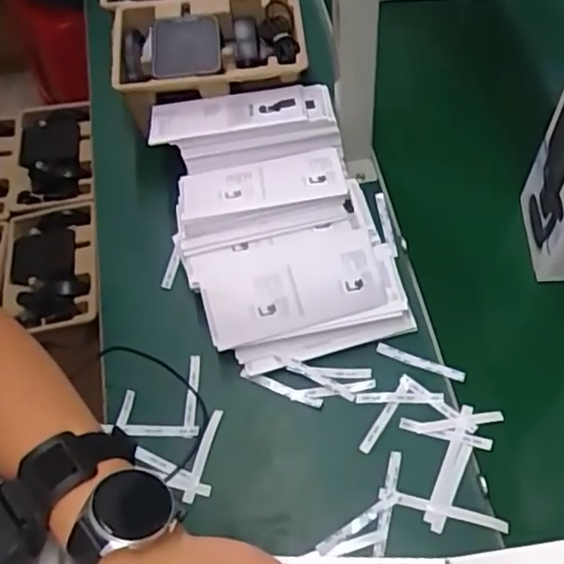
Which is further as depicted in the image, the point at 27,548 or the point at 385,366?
the point at 385,366

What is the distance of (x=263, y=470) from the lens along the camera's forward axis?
2.079 feet

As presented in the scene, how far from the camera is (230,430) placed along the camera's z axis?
65.2 centimetres

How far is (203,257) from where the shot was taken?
0.70 m

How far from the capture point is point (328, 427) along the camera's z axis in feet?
2.12

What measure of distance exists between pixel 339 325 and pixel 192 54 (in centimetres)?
37.0

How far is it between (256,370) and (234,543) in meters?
0.31

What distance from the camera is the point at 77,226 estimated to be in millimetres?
1048

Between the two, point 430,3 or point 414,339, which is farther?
point 430,3

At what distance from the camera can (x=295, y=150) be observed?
73.8cm

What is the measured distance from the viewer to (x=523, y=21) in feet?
3.04

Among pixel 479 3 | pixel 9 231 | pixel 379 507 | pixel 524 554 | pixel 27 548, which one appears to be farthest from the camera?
pixel 9 231

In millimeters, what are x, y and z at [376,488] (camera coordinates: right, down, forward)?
(90, 195, 610)

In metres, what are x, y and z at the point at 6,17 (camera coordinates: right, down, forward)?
(-0.746, -0.717, 1.803)

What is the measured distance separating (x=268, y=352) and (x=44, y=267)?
51.6 cm

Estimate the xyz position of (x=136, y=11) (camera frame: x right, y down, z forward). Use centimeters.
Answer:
(-18.0, -33.5, 81.5)

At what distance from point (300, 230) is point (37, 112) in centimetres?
72.4

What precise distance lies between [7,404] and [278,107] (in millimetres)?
478

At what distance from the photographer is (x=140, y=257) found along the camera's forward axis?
77.9 centimetres

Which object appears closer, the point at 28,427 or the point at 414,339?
the point at 28,427

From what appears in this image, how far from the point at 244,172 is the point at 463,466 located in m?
0.39

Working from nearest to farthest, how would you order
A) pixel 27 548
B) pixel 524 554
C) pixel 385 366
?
pixel 524 554 → pixel 27 548 → pixel 385 366

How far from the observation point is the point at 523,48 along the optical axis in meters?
0.95
